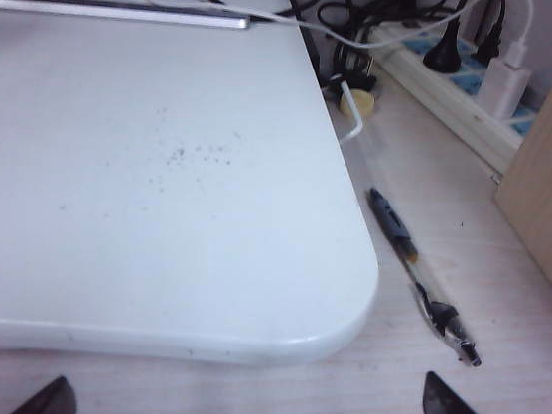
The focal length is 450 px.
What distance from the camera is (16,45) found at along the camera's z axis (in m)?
0.34

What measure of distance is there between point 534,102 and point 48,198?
1.225 feet

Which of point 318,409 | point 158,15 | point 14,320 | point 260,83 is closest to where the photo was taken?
point 14,320

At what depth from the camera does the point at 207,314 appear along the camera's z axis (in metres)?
0.18

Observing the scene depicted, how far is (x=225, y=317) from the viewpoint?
18.3cm

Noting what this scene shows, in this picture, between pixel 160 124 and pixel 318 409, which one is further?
pixel 160 124

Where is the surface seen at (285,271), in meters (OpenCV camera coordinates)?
(0.004, 0.029, 0.203)

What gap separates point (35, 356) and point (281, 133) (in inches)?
6.97

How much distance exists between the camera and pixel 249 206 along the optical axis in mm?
233

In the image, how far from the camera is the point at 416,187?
34.8 centimetres

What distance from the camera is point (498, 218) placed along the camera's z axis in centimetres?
32.8

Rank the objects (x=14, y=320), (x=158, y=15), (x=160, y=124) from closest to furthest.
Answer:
(x=14, y=320)
(x=160, y=124)
(x=158, y=15)

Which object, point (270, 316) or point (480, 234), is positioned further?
point (480, 234)

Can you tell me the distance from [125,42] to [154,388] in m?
0.27

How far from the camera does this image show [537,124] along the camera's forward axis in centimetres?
29.7

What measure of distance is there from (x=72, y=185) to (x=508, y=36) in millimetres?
447

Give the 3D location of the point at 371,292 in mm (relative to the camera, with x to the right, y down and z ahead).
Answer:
(42, 38, 198)

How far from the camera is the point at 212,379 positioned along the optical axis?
0.698 feet

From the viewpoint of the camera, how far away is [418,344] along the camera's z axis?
241 millimetres

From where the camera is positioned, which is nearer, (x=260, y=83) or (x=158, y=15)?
(x=260, y=83)

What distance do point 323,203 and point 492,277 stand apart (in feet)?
0.43

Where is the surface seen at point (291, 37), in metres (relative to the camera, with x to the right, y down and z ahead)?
(0.014, -0.151, 0.402)

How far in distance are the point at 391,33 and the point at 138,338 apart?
43.9cm
